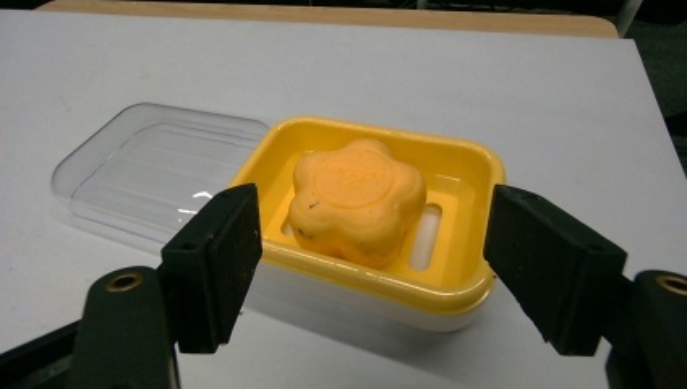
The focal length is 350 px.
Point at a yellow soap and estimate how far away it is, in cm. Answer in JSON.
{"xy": [357, 206], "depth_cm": 14.9}
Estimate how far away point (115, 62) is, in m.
0.358
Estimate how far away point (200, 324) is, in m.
0.067
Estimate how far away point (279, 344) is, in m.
0.160
